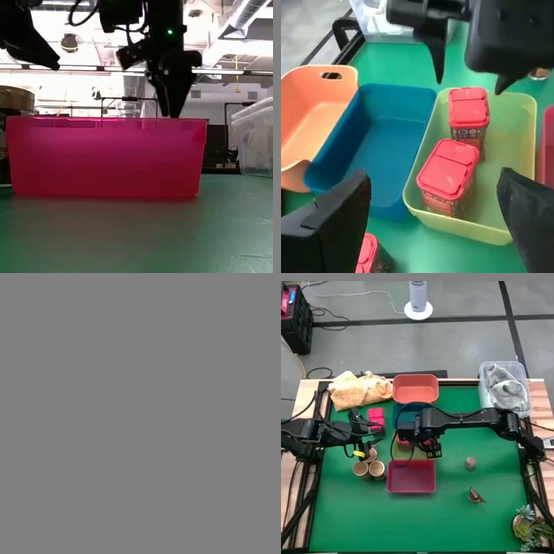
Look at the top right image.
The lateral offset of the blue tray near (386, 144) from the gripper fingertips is 5 centimeters to the left.
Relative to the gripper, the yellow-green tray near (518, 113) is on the right.
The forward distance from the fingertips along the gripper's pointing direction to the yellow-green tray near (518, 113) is 25 centimeters.
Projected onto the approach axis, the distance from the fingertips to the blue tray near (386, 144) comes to 28 centimeters.
